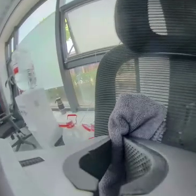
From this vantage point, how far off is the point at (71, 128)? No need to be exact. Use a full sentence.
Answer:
The point at (71, 128) sits 771 mm from the camera.
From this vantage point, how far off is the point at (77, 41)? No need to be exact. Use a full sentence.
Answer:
The point at (77, 41) sits 1009 mm from the camera.
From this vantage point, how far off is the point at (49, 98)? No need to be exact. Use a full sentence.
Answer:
The point at (49, 98) sits 1553 mm from the camera.
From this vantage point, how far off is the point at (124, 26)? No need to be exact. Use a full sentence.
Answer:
The point at (124, 26) sits 89 mm from the camera.
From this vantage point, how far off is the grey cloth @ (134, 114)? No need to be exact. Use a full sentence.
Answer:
The grey cloth @ (134, 114) sits 92 mm from the camera.
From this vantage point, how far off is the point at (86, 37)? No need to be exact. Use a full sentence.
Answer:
The point at (86, 37) sits 946 mm from the camera.
